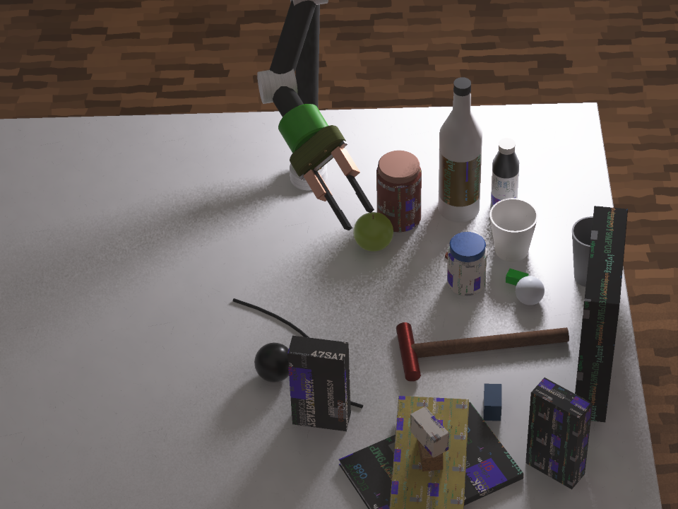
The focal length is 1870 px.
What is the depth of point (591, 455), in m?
3.032
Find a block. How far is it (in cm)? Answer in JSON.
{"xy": [515, 276], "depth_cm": 328.1}
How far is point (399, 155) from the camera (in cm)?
333.0
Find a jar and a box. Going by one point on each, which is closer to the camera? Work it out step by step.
Jar: at (400, 189), depth ~ 330.6 cm
Box: at (558, 433), depth ~ 291.4 cm
Comparison: 291.4 < 330.6
Closer to the camera: box
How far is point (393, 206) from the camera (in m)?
3.337
